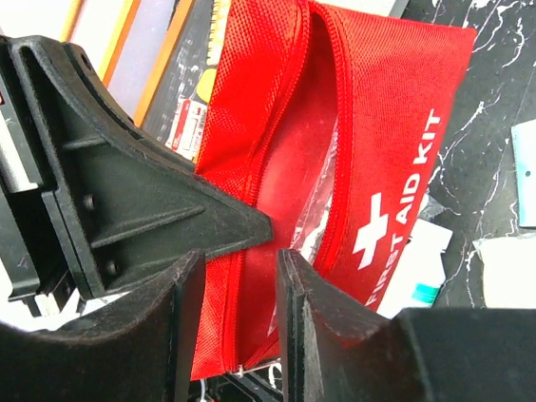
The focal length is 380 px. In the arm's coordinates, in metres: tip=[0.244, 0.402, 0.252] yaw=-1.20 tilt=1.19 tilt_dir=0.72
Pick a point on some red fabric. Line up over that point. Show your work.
Red fabric: at (304, 65)
Going straight down, the gripper lands at: (401, 266)
Gap right in the image ≈ 0.036 m, ignoring height (the point only appears left of the landing spot because of the viewpoint)
Gap up in the image ≈ 0.066 m
Image right, in the arm's axes = (cos(yaw), sin(yaw)) = (cos(-1.20), sin(-1.20)) = (0.362, -0.932)
Image up, in the arm's axes = (-sin(yaw), cos(yaw)) = (0.932, 0.362)
Move = gap right * image right + gap up * image up = 0.036 * (0.362, -0.932) + 0.066 * (0.932, 0.362) = (0.075, -0.010) m
Target = tip + move = (0.244, 0.402) + (0.075, -0.010) = (0.319, 0.392) m
Distance to move = sqrt(0.075^2 + (-0.010)^2) = 0.076 m
Lined up already (within 0.02 m)? 0.076 >= 0.02, so no
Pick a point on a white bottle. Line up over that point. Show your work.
White bottle: at (418, 277)
Going straight down, the gripper lands at: (401, 266)
Gap right in the image ≈ 0.012 m
Gap up in the image ≈ -0.008 m
Image right, in the arm's axes = (cos(yaw), sin(yaw)) = (cos(-1.20), sin(-1.20)) = (0.362, -0.932)
Image up, in the arm's axes = (-sin(yaw), cos(yaw)) = (0.932, 0.362)
Move = gap right * image right + gap up * image up = 0.012 * (0.362, -0.932) + (-0.008) * (0.932, 0.362) = (-0.003, -0.014) m
Target = tip + move = (0.244, 0.402) + (-0.003, -0.014) = (0.241, 0.388) m
Distance to move = sqrt((-0.003)^2 + (-0.014)^2) = 0.014 m
Lined up already (within 0.02 m)? 0.014 < 0.02, so yes
